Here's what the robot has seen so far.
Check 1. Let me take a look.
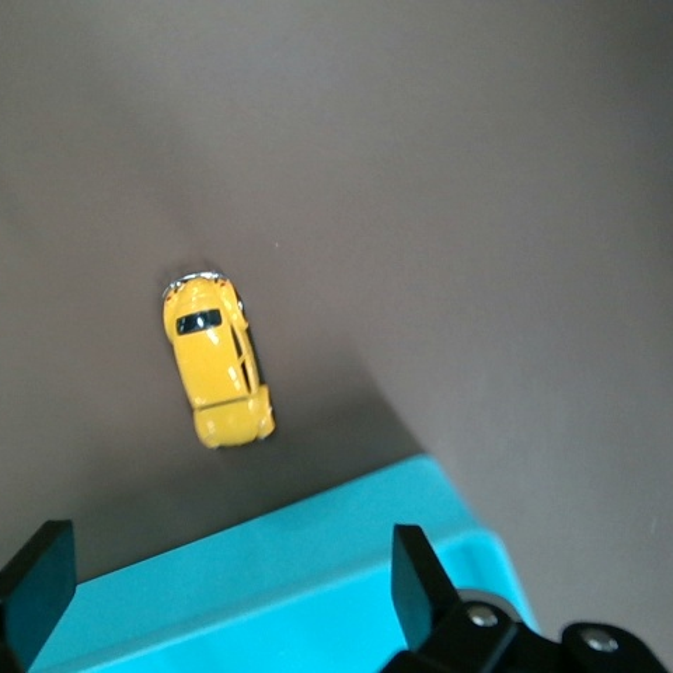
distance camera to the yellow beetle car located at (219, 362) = 31.0 cm
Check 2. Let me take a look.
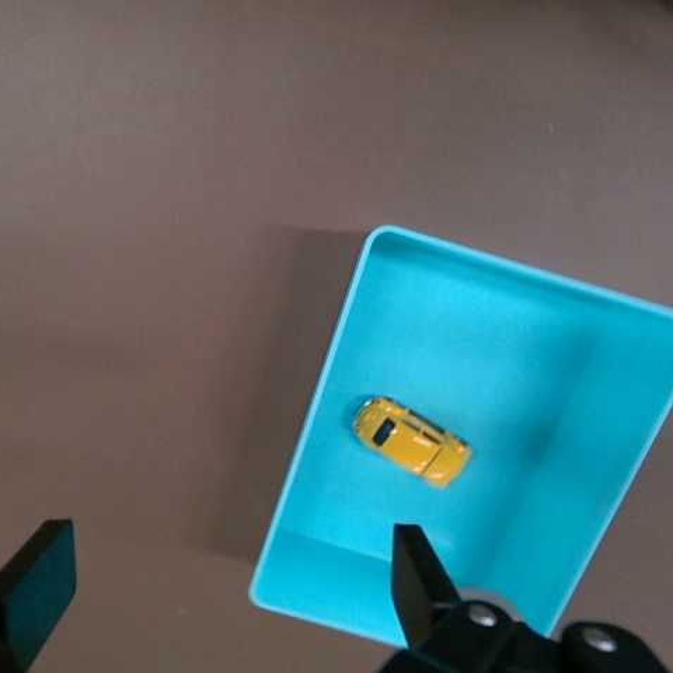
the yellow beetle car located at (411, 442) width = 4.5 cm
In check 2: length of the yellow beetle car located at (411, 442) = 10.2 cm
